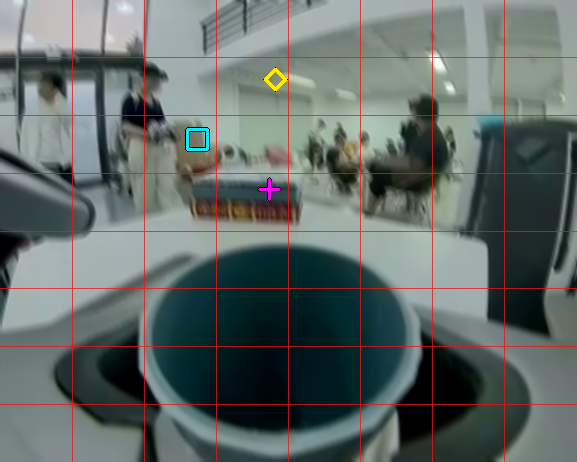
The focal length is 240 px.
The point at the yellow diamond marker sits 5.27 m from the camera.
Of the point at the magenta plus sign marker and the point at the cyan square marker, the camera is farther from the point at the cyan square marker.
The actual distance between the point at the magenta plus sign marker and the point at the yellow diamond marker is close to 6.01 m.
